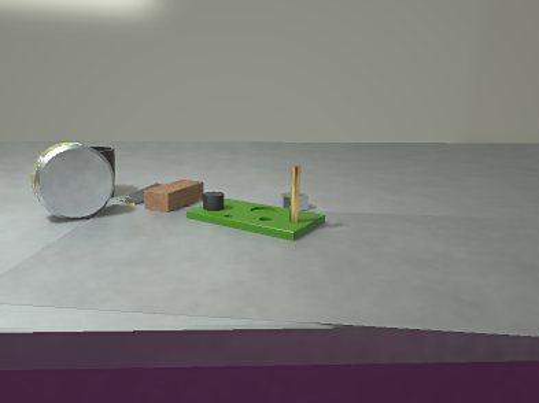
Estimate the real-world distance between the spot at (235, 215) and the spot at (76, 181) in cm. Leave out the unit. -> 17.9
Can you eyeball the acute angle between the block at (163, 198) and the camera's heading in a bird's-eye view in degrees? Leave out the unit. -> 21
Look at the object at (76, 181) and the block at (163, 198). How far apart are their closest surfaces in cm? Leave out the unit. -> 4.0
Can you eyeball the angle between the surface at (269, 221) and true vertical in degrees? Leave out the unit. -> 85
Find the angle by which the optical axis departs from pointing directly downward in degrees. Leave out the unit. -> 77
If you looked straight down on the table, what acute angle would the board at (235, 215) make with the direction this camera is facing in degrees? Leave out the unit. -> 61
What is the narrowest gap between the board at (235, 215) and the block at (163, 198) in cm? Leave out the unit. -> 3.4
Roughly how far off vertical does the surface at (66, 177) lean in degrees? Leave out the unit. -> 0
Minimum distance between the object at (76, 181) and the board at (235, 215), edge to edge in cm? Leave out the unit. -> 9.0
